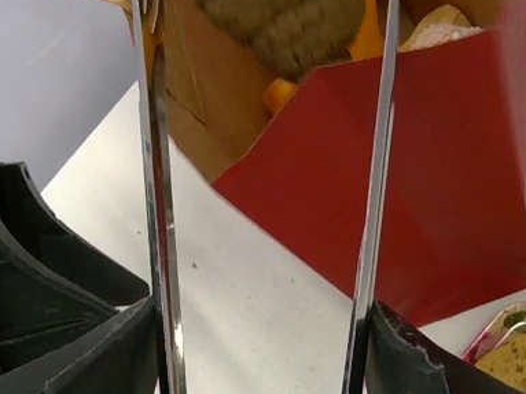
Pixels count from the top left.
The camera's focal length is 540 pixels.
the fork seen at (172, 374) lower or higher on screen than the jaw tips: lower
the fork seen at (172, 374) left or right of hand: left
